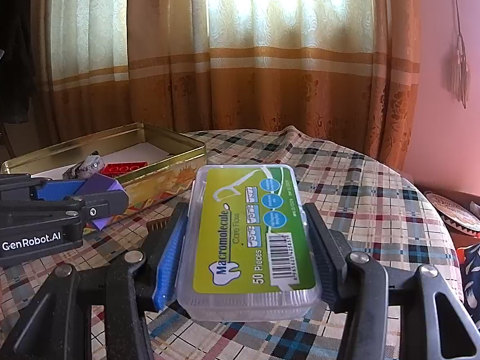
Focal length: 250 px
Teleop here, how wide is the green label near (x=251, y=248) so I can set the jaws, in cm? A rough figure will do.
4 centimetres or so.

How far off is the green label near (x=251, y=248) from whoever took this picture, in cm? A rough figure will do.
The green label near (x=251, y=248) sits about 9 centimetres away.

